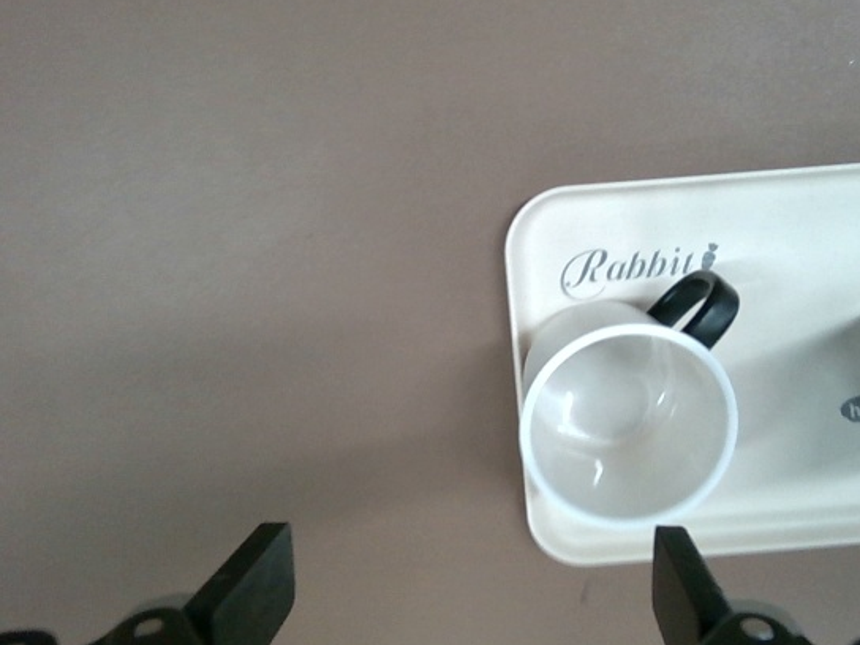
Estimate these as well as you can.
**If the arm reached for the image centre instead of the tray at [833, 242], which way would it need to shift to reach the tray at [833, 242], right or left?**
right

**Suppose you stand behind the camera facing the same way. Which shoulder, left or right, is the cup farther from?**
left

